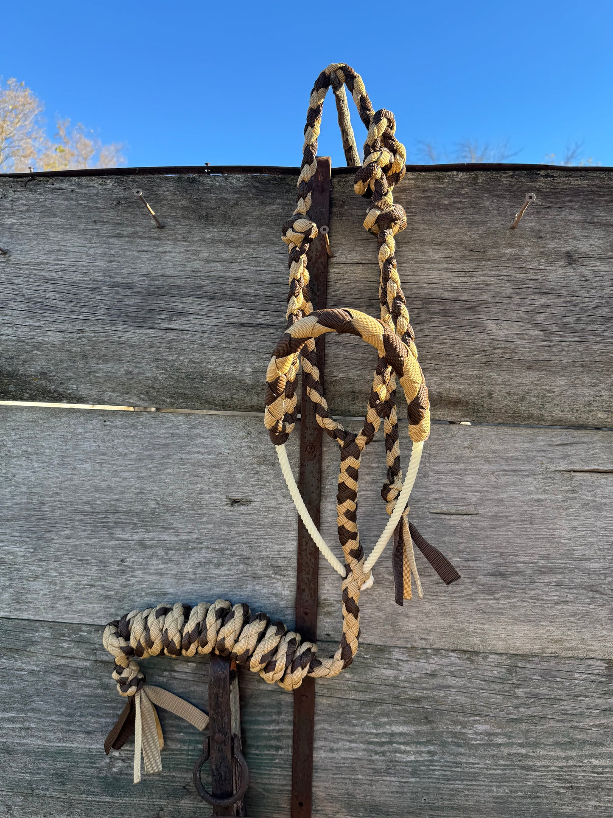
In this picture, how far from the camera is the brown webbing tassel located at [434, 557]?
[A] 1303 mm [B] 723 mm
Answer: B
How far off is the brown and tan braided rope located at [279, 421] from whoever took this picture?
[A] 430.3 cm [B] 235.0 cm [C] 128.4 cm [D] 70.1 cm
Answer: D
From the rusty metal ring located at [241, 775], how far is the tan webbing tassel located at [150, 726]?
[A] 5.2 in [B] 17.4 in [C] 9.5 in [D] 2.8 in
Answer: A
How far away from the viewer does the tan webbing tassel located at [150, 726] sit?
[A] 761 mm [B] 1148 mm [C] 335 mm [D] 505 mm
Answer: A
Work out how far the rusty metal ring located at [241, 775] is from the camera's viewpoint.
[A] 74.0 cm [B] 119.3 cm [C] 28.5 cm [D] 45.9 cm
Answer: A
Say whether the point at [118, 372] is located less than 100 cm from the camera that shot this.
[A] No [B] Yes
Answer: B
